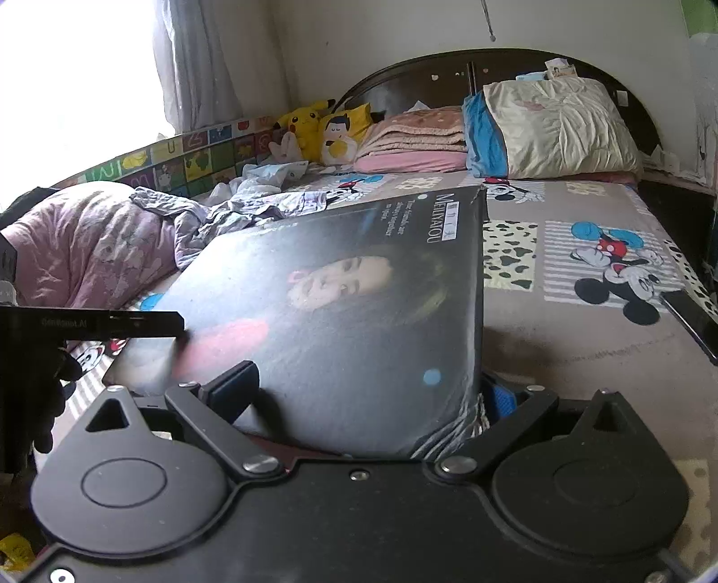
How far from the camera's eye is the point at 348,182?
1.320m

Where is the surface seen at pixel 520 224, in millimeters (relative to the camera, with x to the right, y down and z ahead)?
(361, -148, 685)

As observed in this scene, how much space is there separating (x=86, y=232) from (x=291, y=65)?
1820mm

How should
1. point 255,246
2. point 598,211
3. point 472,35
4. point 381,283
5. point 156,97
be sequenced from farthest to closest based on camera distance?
point 472,35
point 156,97
point 598,211
point 255,246
point 381,283

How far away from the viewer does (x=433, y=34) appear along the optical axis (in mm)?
1393

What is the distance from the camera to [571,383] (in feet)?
0.996

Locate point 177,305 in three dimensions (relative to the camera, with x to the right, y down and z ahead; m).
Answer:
(-0.135, 0.011, 0.219)

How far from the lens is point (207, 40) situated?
1.244 metres

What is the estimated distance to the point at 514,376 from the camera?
335 millimetres

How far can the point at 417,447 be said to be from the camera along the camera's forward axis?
9.5 centimetres

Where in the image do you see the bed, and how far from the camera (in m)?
(584, 323), 0.376 m

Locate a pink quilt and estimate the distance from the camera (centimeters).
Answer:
[90,242], 67.1 centimeters

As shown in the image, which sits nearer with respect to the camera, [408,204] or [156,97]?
[408,204]

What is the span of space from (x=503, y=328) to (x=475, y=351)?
1.090 ft

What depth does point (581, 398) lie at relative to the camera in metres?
0.282

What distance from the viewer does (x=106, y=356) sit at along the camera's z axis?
1.694 ft

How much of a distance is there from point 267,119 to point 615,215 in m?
1.859

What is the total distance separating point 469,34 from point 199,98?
142.9 cm

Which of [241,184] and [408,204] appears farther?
[241,184]
